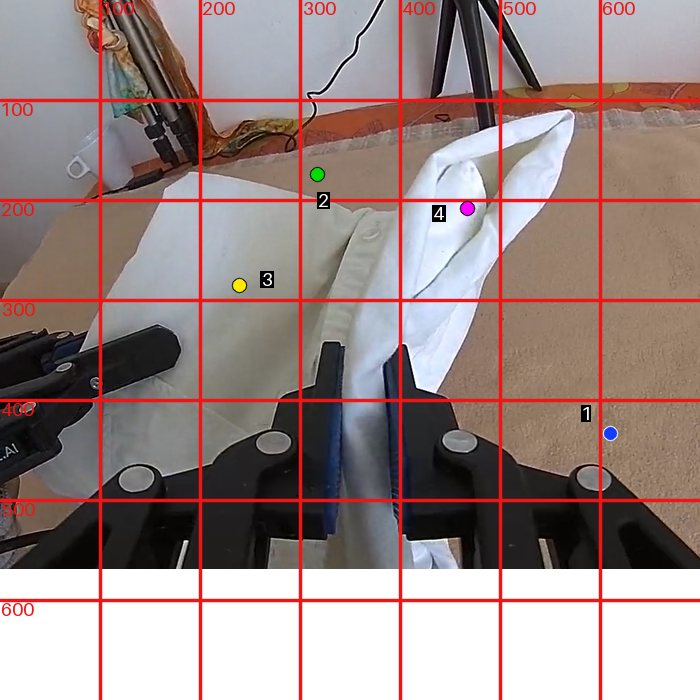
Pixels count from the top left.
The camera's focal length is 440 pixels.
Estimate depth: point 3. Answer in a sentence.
That's 16.9 centimetres.
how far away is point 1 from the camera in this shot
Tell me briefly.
Roughly 20.3 centimetres from the viewpoint.
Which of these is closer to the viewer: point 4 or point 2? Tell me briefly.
Point 4, I think.
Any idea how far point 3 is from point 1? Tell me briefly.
Just about 20.7 centimetres.
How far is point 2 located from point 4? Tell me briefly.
Approximately 33.5 centimetres.
